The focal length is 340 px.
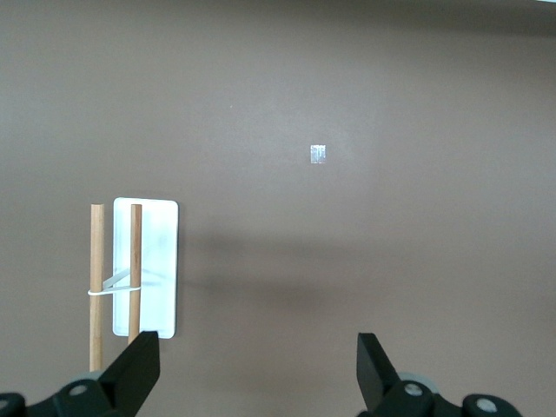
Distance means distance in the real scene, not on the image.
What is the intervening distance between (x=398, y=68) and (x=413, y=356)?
1.627ft

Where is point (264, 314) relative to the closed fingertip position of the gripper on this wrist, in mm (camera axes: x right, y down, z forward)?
(-18, 116, 421)

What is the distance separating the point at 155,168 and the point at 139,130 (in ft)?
0.220

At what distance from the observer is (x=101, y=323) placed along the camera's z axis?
451mm

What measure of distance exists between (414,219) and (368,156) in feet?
0.435

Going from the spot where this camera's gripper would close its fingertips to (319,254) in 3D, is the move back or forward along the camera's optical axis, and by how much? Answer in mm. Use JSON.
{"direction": "forward", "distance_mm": 411}

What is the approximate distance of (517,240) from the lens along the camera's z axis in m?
0.575

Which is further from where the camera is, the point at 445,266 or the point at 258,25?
the point at 445,266

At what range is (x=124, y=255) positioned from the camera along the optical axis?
22.37 inches

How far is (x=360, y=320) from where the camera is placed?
58.7cm

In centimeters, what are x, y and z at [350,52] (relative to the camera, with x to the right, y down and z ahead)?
(11.3, -25.9, 54.3)

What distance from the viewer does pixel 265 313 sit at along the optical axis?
58.5 cm

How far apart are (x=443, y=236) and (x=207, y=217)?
40.4 centimetres

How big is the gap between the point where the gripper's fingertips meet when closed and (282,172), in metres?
0.418

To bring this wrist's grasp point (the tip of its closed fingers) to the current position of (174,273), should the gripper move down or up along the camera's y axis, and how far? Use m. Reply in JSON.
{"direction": "down", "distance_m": 0.042}

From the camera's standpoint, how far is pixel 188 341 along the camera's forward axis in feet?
1.932

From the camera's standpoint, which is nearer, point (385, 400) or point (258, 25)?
point (385, 400)

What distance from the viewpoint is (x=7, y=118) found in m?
0.550

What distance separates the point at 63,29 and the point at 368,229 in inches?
23.42

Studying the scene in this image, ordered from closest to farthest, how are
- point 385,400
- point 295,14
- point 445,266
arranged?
point 385,400 < point 295,14 < point 445,266

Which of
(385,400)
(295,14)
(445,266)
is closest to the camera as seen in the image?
(385,400)

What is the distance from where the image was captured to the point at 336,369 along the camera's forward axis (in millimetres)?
595

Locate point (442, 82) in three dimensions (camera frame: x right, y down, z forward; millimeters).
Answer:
(266, -212, 548)

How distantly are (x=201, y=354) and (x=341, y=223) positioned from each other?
336 millimetres

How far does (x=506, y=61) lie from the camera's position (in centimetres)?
54.6

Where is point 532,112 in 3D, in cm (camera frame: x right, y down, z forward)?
(41.7, -16.6, 55.4)

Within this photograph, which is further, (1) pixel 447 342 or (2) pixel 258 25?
(1) pixel 447 342
